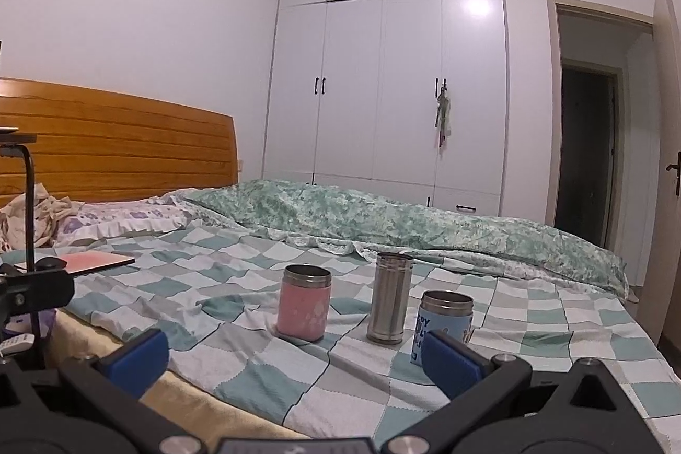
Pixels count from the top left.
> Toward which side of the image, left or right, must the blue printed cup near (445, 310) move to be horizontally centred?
left
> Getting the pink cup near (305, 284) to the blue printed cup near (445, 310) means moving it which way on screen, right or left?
right
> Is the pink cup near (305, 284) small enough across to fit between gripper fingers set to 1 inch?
no
